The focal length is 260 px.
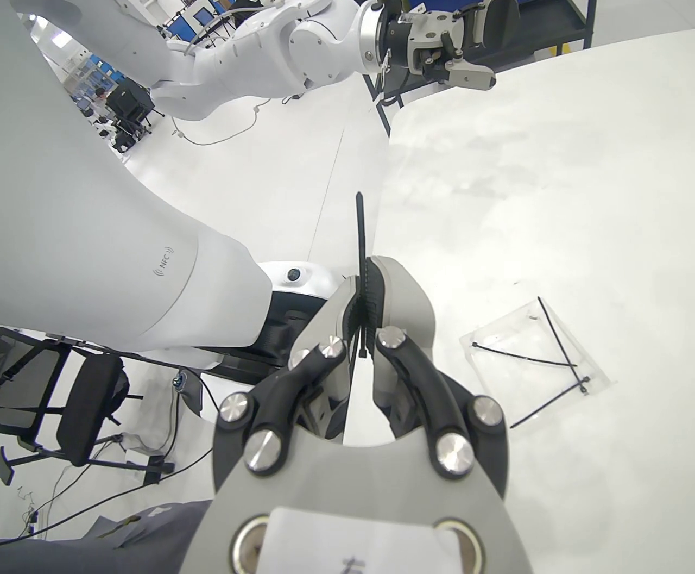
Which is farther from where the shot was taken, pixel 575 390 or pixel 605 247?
pixel 605 247

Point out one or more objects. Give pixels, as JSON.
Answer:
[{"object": "black zip tie", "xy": [360, 229]}, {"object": "clear plastic sheet", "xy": [505, 332]}]

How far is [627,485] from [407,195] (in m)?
0.413

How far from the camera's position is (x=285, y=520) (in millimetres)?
48

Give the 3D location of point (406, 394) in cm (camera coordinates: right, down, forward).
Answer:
(1.6, 3.5, 7.6)

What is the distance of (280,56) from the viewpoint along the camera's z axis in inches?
14.22

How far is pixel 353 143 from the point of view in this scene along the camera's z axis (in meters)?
1.719

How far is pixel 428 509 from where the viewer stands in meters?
0.050

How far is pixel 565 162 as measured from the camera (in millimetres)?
335

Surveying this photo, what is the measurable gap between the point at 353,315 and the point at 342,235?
131.0 centimetres

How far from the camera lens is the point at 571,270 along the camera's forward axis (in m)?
0.278

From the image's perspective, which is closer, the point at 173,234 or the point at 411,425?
the point at 411,425

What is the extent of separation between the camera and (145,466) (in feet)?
3.756

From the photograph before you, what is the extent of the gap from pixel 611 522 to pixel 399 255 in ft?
1.101

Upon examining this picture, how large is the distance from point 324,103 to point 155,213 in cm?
225.8

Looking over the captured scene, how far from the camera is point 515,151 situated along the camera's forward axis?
1.236 feet

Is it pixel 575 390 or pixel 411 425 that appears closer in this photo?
pixel 411 425

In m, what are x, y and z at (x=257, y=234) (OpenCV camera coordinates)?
(-0.636, -0.281, 1.707)
